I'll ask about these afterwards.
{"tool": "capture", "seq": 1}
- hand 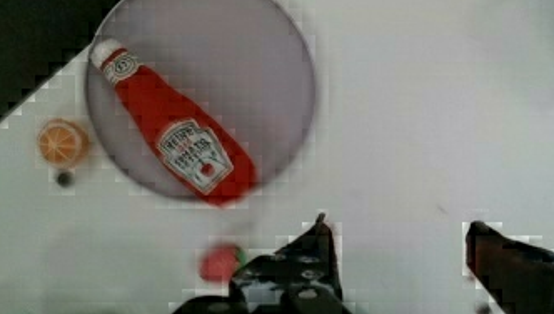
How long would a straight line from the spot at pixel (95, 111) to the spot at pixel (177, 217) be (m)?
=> The Euclidean distance from the spot at pixel (95, 111) to the spot at pixel (177, 217) measures 0.152 m.
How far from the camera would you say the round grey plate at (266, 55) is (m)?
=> Along the camera's viewing axis, the round grey plate at (266, 55) is 0.578 m out.
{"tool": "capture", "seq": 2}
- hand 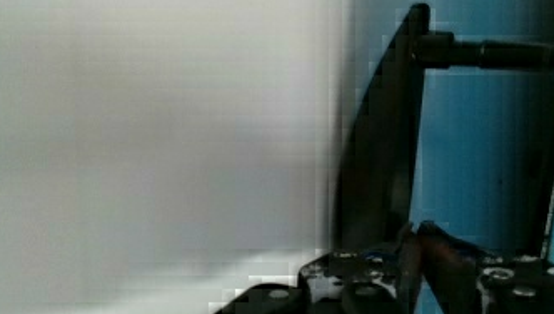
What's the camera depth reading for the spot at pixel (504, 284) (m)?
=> The spot at pixel (504, 284) appears at a camera distance of 0.118 m.
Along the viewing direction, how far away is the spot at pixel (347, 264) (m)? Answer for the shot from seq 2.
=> Looking through the camera, the spot at pixel (347, 264) is about 0.129 m away.
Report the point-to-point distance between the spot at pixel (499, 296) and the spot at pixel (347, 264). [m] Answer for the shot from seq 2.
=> The segment joining the spot at pixel (499, 296) and the spot at pixel (347, 264) has a length of 0.036 m.
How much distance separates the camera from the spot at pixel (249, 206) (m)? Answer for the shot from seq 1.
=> Measured from the camera, the spot at pixel (249, 206) is 0.596 m away.
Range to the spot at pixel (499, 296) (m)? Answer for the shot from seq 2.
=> The camera is separated from the spot at pixel (499, 296) by 0.119 m.
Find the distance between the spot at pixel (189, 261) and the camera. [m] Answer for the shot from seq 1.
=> From where the picture was taken, the spot at pixel (189, 261) is about 0.598 m away.
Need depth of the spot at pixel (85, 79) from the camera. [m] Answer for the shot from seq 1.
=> The camera is separated from the spot at pixel (85, 79) by 0.592 m.
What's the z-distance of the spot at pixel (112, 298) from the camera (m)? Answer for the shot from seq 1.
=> From where the picture was taken, the spot at pixel (112, 298) is about 0.598 m away.
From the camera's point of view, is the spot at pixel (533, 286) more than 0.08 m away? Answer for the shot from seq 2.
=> Yes.
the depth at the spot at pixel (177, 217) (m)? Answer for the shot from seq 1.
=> As far as I can tell, the spot at pixel (177, 217) is 0.598 m from the camera.
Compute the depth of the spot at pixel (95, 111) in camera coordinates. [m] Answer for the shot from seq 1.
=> The distance between the lens and the spot at pixel (95, 111) is 0.595 m.
